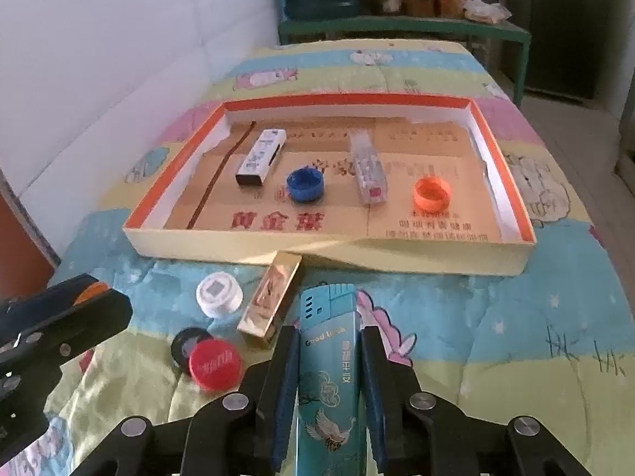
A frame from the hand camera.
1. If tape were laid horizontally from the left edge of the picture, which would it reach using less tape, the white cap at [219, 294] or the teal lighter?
the white cap
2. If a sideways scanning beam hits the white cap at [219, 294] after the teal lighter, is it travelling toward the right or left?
left
